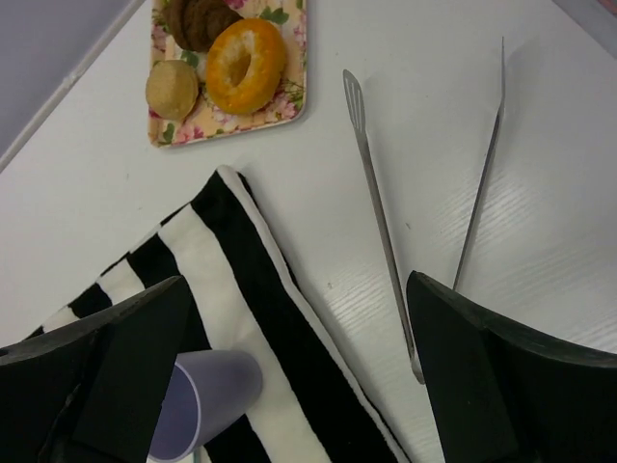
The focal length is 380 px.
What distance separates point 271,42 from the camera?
1.216 feet

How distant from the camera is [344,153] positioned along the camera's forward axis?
0.362 metres

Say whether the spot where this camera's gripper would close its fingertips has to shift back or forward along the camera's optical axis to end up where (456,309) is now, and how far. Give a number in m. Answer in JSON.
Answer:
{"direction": "back", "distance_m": 0.047}

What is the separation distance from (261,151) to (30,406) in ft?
1.166

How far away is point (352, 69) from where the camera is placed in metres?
0.367

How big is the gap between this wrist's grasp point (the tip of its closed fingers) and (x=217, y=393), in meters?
0.193

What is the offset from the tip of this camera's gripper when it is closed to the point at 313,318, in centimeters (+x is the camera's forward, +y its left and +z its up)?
(19.2, -0.8, -5.6)

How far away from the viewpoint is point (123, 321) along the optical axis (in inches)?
3.87

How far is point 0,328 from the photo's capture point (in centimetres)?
56.7

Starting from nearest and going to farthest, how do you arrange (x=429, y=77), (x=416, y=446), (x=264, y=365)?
1. (x=416, y=446)
2. (x=429, y=77)
3. (x=264, y=365)

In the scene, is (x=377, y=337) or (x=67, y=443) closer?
(x=67, y=443)

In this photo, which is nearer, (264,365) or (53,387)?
(53,387)

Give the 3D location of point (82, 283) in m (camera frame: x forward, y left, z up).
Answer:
(0.499, 0.302, -0.065)

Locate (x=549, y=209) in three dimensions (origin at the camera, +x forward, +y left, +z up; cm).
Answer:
(28.7, -18.2, 1.9)

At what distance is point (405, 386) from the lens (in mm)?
320

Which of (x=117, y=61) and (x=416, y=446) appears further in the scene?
(x=117, y=61)

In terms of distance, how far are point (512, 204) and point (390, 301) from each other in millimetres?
126

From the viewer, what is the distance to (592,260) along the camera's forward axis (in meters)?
0.273

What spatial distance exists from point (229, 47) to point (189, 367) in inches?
12.06

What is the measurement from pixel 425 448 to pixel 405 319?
4.10 inches

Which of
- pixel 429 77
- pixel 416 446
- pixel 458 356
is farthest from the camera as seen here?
pixel 429 77

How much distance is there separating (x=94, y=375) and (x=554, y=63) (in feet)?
1.178

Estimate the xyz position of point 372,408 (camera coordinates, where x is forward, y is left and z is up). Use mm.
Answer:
(320, -52, -147)

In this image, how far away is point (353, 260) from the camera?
34.9cm

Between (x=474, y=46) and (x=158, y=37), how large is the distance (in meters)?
0.373

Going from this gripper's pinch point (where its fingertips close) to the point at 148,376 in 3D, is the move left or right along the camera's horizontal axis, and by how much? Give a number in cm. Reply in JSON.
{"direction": "left", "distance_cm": 4.3}

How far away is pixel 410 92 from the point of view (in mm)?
341
